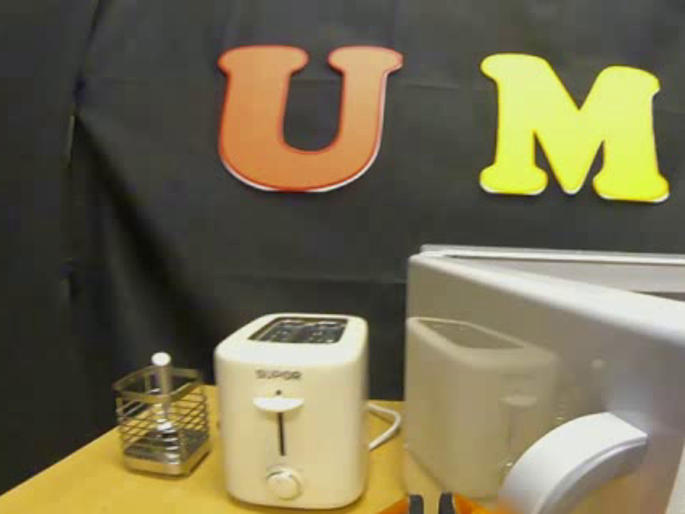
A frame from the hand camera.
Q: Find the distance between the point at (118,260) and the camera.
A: 85.3 cm
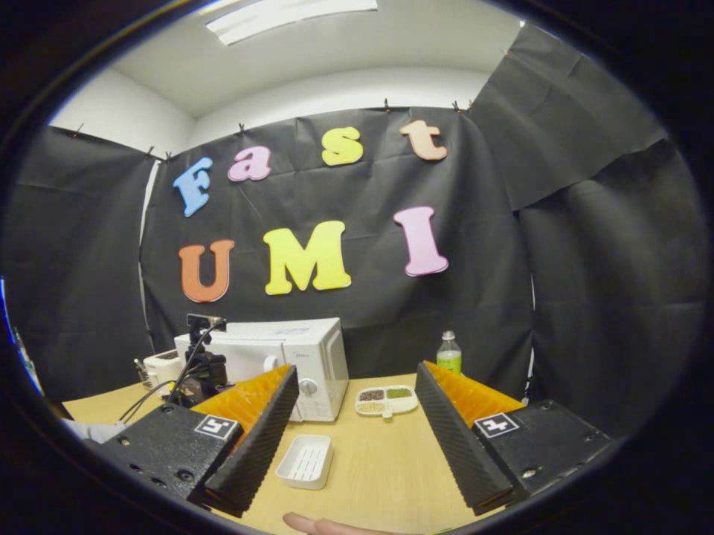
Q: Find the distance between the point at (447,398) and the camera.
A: 9.4 cm
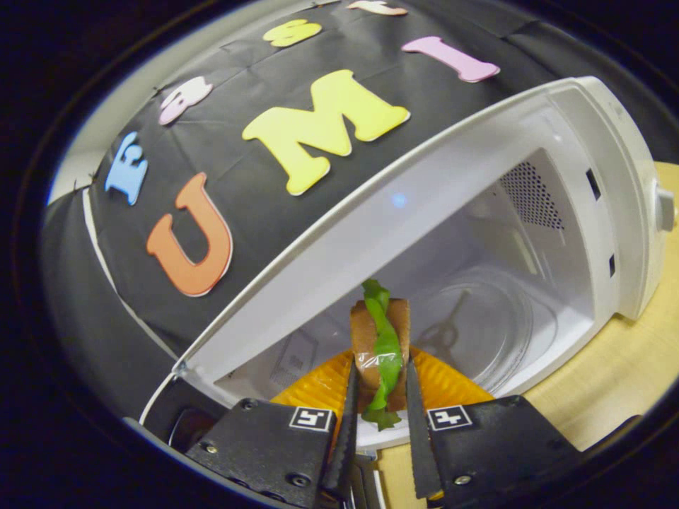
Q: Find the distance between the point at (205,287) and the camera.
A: 54.0 cm
